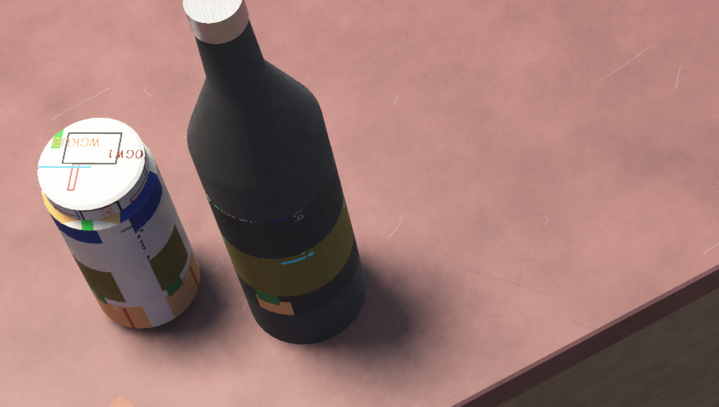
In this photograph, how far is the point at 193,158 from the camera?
0.949m

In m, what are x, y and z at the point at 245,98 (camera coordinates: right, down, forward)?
(-0.059, -0.054, 0.905)

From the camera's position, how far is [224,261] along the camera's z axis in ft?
3.716

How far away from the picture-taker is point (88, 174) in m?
1.001

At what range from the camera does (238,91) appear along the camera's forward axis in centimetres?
89.9

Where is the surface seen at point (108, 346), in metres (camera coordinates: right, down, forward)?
(-0.160, 0.091, 1.111)

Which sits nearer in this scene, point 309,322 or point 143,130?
point 309,322

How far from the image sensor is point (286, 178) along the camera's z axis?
937 mm

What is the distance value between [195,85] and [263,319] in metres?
0.208

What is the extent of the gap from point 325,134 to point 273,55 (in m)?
0.269

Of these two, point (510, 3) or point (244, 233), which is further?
point (510, 3)

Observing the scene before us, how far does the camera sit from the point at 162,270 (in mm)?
1063

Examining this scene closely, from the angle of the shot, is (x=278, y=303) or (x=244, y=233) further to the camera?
(x=278, y=303)

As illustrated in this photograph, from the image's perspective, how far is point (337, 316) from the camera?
3.535 ft

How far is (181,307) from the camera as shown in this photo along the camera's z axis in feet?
3.628

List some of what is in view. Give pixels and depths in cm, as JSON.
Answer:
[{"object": "jar", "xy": [119, 222], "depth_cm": 100.4}]

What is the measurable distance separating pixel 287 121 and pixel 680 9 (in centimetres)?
38.1

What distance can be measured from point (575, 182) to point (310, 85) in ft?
0.651
